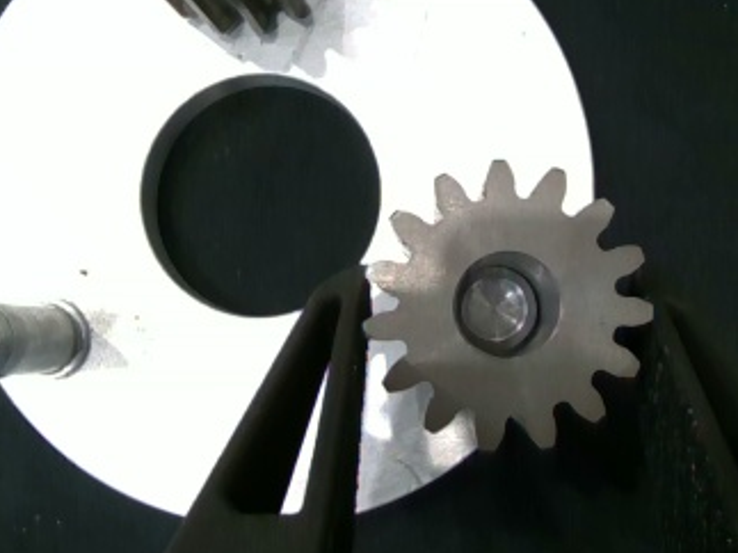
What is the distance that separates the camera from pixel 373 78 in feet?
0.518

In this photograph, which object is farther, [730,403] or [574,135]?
[574,135]

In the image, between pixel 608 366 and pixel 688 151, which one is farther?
pixel 688 151

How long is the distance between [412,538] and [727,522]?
0.093 metres

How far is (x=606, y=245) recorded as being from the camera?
15.5 centimetres

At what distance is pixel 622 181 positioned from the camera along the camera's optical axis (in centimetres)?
15.4

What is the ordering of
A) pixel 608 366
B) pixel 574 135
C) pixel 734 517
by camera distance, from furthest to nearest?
pixel 574 135 > pixel 608 366 > pixel 734 517

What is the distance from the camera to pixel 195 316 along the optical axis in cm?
15.8

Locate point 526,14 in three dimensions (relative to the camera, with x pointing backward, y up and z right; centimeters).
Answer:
(-15.4, 5.4, 3.3)

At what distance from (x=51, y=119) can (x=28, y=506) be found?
0.278ft

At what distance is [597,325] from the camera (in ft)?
0.347

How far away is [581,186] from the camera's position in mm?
151

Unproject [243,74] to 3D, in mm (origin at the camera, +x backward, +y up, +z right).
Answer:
(-161, 42, -26)

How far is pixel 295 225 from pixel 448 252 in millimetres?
62

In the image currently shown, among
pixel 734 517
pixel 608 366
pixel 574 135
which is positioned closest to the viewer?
pixel 734 517

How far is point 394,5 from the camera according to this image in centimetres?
15.8

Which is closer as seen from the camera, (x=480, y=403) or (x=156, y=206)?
(x=480, y=403)

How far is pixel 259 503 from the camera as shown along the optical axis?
8.4 centimetres

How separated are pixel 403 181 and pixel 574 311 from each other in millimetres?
60

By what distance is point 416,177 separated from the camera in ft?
0.508

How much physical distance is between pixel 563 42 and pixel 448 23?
25 mm

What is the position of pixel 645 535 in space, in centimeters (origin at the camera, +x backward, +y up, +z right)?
(-15.1, -5.5, 5.9)

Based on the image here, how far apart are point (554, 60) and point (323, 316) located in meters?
0.079
